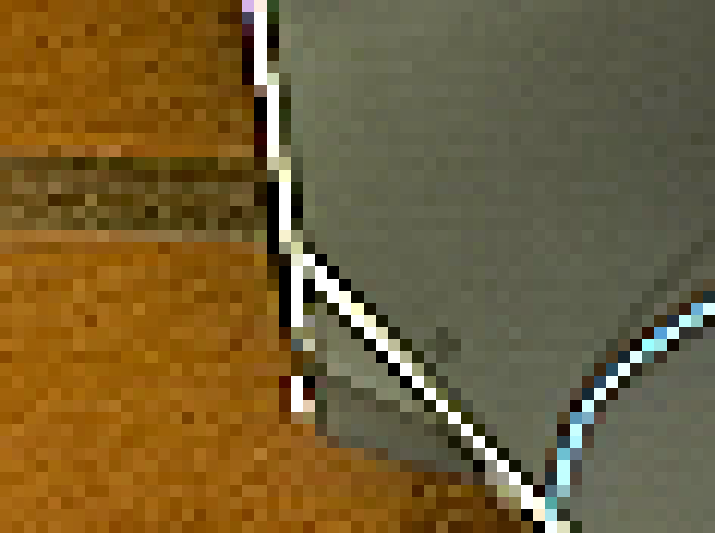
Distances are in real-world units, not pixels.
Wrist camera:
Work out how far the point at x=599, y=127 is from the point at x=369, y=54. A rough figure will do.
about 9 cm
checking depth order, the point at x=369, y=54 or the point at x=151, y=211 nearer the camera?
the point at x=369, y=54
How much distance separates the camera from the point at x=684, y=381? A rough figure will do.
about 40 cm
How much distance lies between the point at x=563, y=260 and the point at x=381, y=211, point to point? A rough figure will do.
about 7 cm
